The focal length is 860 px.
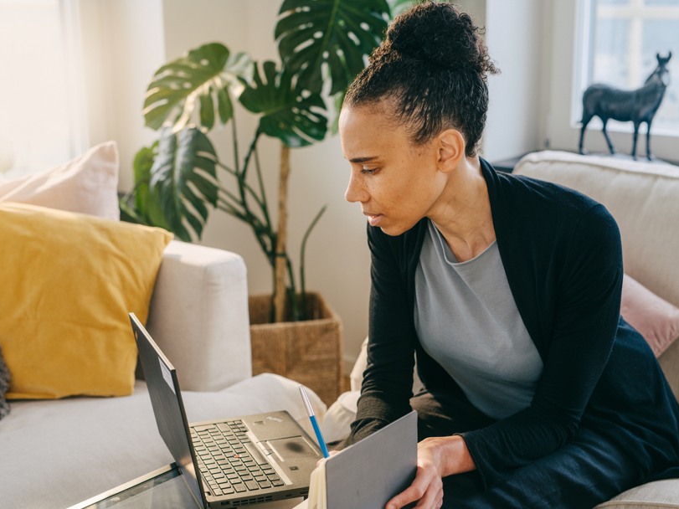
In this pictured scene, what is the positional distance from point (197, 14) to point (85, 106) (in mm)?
503

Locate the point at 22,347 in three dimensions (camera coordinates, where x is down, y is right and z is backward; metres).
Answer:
(0.19, -0.64, -1.71)

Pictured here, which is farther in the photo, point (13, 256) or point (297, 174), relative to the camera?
point (297, 174)

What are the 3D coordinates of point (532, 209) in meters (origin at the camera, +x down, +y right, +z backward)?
(-0.07, 0.28, -1.27)

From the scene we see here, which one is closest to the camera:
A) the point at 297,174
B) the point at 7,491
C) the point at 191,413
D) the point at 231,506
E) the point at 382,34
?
the point at 231,506

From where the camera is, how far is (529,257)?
4.13 feet

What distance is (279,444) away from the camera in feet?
4.25

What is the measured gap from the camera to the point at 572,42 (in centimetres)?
241

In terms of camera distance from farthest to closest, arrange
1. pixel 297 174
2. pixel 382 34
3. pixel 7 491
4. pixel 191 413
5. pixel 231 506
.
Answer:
pixel 297 174, pixel 382 34, pixel 191 413, pixel 7 491, pixel 231 506

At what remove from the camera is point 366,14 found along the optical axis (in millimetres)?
2163

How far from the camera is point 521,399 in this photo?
53.2 inches

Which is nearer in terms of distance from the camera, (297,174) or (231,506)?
(231,506)

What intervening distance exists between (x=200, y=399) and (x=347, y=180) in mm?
1157

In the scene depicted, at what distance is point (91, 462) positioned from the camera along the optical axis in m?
1.46

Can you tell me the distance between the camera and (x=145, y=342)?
1173 millimetres

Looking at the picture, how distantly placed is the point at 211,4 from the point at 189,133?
69 centimetres

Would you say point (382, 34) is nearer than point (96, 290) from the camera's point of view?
No

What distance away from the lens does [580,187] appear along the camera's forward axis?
178 cm

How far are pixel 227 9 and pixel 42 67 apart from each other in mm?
626

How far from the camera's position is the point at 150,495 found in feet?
3.93

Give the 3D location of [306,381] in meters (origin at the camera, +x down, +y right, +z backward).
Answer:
(0.36, -0.09, -2.43)

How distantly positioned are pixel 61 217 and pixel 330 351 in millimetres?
911

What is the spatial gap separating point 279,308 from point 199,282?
76 centimetres
